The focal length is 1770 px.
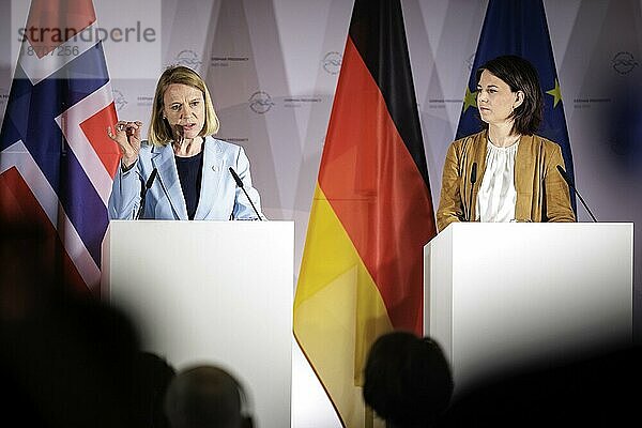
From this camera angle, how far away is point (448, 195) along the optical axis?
29.6 ft

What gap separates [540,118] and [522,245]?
11.4 feet

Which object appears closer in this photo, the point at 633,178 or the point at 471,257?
the point at 471,257

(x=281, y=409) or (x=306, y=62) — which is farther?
(x=306, y=62)

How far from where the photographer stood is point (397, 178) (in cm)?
941

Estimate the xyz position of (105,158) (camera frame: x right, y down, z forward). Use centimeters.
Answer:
(-116, -30, 952)

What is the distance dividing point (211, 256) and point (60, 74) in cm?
401

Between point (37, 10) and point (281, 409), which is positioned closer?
point (281, 409)

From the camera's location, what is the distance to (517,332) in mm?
5105

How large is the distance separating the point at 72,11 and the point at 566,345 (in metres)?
8.32

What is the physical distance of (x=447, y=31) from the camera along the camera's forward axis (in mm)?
9547

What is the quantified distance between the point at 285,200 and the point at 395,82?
865 mm

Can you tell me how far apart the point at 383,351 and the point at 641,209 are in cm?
764

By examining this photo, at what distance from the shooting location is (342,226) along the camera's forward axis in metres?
9.38

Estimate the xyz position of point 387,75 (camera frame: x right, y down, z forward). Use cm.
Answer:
(36, -74, 950)

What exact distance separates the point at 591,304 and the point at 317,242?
4.19 meters

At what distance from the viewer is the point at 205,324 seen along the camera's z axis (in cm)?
566

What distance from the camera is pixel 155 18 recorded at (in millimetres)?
9641

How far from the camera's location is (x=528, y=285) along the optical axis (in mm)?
5402

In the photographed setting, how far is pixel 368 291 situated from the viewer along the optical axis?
9.34 metres

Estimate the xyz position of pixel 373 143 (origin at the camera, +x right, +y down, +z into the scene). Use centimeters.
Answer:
(28, -37, 942)
